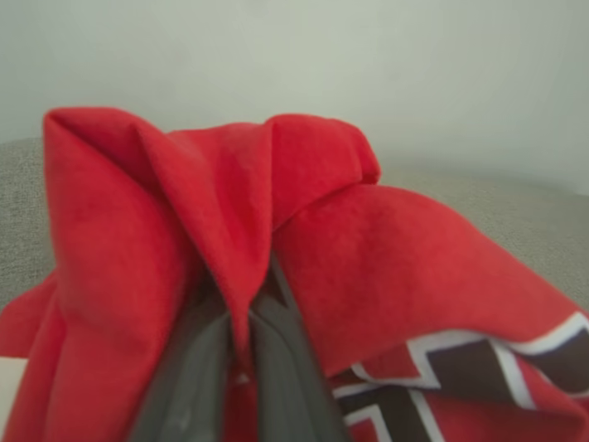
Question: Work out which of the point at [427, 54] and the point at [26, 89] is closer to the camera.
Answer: The point at [26, 89].

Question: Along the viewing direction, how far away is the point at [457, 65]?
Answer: Looks like 17.6 inches.

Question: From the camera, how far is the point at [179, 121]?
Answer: Maybe 16.1 inches.

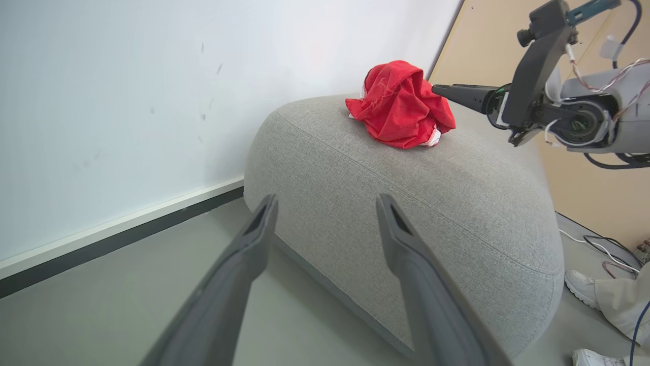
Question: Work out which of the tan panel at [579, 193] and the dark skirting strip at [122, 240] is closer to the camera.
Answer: The dark skirting strip.

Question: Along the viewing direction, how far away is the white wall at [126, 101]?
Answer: Looks like 14.6 inches.

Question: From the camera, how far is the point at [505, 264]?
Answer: Maybe 12.0 inches.

